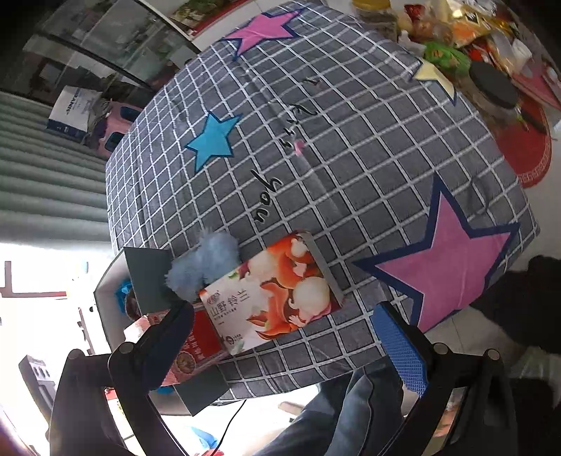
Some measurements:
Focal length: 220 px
1. Estimate depth: pixel (302, 64). (in inches)
11 in
2. I need to know which of pixel (437, 239) and pixel (164, 94) is farther from the camera.
pixel (164, 94)
3. How far into the scene is pixel (245, 404), counting from the camera, in inches?
35 in
4. How far away from the viewer does pixel (194, 348) sit, in inches?
8 in
5. What is the true 3D distance from pixel (322, 89) to pixel (164, 94), in inches?
17 in
